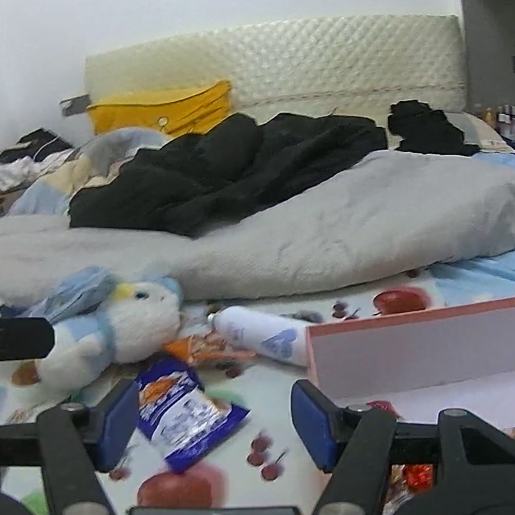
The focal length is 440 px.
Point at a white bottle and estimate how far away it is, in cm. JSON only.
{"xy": [278, 338], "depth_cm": 56.1}
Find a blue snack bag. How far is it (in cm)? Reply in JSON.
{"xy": [183, 423], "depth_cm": 48.9}
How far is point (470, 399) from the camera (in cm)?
44.8
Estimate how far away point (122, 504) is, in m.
0.418
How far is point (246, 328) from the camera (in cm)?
58.9
